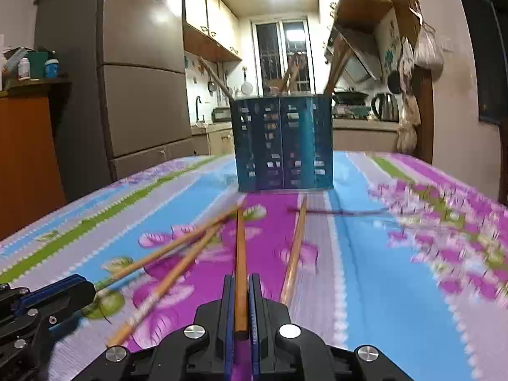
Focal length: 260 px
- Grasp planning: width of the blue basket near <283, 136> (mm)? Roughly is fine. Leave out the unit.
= 144
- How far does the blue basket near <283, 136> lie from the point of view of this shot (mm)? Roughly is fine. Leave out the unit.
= 340
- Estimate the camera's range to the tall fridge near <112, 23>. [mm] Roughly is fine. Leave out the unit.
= 660
